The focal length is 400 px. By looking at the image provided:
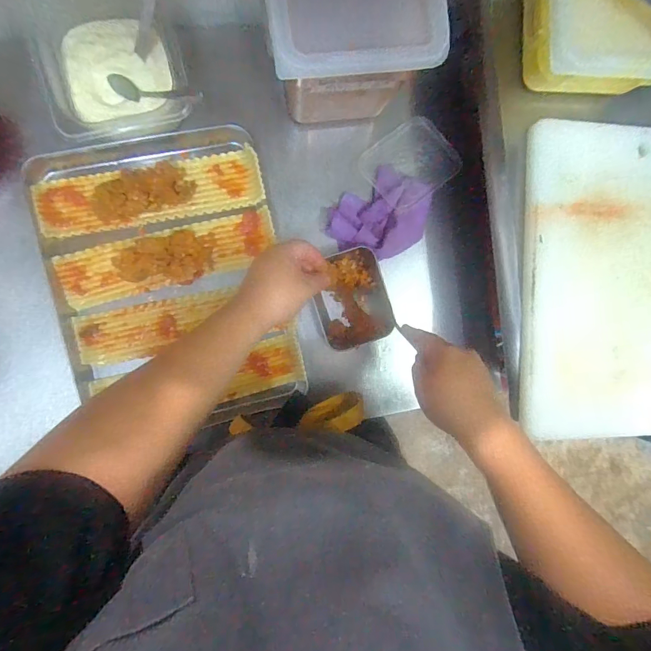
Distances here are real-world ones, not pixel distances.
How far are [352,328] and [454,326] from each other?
0.163 meters

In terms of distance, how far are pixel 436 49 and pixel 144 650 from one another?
542 millimetres

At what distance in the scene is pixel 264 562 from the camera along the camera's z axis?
245 millimetres

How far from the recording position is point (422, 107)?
0.649 meters

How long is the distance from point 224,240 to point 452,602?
0.497 metres

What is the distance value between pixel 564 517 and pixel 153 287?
0.552 metres

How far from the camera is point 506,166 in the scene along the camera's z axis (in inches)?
20.10

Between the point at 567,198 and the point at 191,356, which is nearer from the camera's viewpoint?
the point at 191,356

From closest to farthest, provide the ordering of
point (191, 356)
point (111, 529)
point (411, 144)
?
point (111, 529)
point (191, 356)
point (411, 144)

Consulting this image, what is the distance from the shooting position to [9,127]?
535 mm

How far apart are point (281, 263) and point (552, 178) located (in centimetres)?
34.7

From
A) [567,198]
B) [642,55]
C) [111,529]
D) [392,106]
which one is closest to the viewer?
[111,529]

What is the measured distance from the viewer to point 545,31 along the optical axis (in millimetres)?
417

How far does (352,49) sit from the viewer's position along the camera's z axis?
430 mm

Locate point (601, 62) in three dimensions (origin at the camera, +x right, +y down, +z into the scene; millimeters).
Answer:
(283, -270, 411)

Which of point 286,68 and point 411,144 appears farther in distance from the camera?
point 411,144

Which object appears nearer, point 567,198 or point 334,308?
point 567,198

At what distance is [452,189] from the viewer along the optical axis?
1.965ft

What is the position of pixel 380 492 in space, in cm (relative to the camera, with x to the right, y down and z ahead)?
(4.0, 12.3, 29.7)

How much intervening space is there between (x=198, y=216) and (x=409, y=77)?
395 millimetres

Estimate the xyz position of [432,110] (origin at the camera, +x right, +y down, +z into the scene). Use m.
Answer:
(0.173, -0.346, 0.647)

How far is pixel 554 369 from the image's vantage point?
53.8cm

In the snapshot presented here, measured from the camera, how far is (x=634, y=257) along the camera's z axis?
518 millimetres
